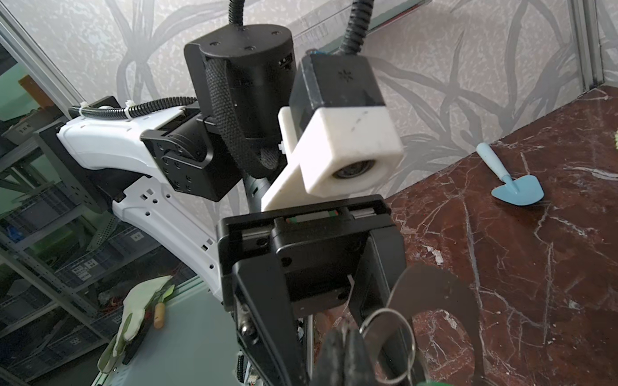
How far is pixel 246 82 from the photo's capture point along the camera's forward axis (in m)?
0.18

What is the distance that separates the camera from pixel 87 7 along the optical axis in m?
0.60

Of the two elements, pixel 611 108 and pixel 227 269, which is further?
pixel 611 108

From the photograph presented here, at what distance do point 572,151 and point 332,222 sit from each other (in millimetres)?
558

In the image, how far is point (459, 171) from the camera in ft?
2.02

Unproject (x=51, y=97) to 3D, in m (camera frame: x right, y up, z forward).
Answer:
(-0.518, 0.186, 0.655)

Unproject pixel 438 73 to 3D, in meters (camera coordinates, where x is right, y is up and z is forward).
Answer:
(0.295, 0.254, 0.636)

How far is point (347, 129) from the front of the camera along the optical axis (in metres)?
0.10

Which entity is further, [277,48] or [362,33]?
[277,48]

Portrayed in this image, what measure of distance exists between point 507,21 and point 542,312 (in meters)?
0.56

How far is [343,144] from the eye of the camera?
9.8 cm

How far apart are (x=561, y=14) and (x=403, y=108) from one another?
379mm

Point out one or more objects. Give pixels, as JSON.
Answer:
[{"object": "keyring", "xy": [413, 349]}]

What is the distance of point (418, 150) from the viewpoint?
0.72 meters

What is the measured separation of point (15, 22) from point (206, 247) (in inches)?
23.27

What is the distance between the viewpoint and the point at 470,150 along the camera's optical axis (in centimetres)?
71.0

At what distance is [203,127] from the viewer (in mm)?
230

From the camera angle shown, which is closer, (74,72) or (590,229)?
(590,229)
